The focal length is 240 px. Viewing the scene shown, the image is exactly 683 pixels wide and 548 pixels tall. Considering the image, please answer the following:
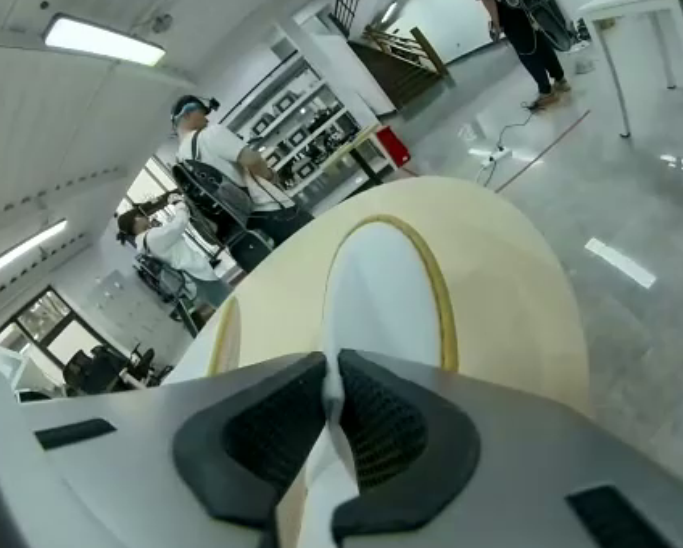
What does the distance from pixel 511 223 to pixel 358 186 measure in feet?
9.728

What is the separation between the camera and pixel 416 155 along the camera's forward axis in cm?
276.8

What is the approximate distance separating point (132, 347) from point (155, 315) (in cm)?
84.6

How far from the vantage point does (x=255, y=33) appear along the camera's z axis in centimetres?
217.0

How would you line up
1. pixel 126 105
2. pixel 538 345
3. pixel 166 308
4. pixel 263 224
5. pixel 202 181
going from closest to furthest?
pixel 538 345 → pixel 202 181 → pixel 263 224 → pixel 126 105 → pixel 166 308

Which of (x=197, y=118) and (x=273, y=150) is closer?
(x=197, y=118)

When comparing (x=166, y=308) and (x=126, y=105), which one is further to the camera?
(x=166, y=308)

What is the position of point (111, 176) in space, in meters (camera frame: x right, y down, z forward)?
(-3.641, -1.373, 2.737)

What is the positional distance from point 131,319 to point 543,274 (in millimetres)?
5076

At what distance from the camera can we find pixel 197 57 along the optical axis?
2.127 meters

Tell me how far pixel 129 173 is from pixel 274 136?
2.722 metres

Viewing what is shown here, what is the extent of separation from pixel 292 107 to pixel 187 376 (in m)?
2.969

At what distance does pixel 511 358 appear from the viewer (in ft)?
0.627

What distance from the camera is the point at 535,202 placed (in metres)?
1.180

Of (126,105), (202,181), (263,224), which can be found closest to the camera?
(202,181)

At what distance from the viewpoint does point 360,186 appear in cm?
304.8

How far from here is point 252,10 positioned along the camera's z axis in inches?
77.01

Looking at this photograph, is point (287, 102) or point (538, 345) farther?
point (287, 102)

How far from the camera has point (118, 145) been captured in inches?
95.21

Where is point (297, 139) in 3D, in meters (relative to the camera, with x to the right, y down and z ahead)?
(-0.575, -1.725, 2.799)

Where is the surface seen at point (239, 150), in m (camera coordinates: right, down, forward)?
(-0.490, -0.573, 1.002)

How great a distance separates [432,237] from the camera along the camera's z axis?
1.210 ft

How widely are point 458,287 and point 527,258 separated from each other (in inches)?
3.35
